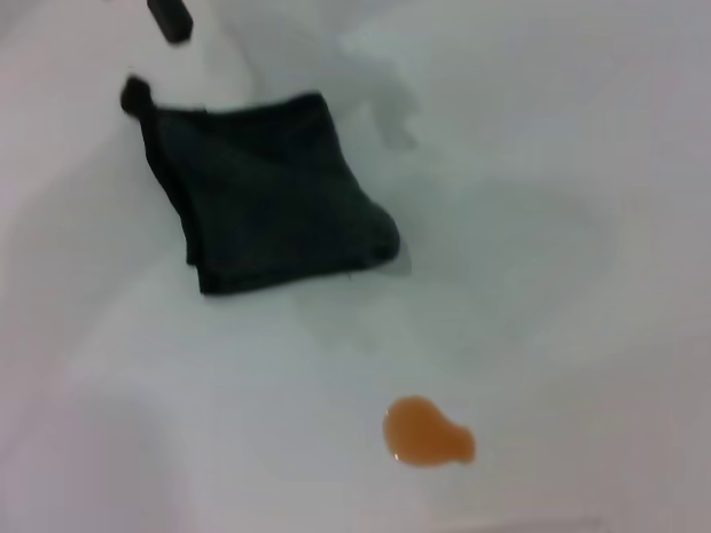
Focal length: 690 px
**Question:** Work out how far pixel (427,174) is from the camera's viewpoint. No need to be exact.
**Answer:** About 35 cm

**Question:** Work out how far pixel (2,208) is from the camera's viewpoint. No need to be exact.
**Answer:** About 35 cm

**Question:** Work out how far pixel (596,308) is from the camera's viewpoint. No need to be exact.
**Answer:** About 30 cm

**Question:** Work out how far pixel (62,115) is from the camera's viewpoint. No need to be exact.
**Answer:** About 38 cm

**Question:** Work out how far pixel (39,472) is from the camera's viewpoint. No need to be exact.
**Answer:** About 28 cm

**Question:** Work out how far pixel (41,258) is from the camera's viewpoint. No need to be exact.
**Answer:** About 33 cm

